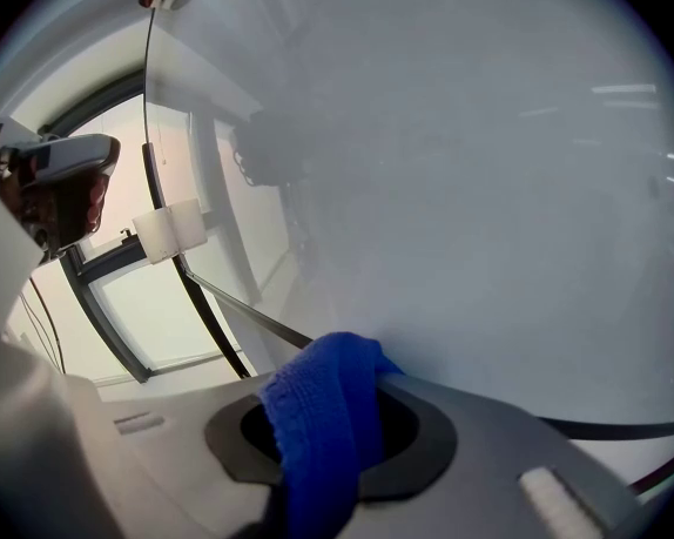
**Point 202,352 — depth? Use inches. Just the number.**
36.7

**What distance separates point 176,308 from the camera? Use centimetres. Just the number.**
77.6

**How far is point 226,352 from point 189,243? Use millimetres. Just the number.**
420

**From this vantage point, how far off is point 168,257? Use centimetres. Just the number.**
27.5

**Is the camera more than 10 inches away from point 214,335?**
Yes

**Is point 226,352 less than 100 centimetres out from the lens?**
Yes

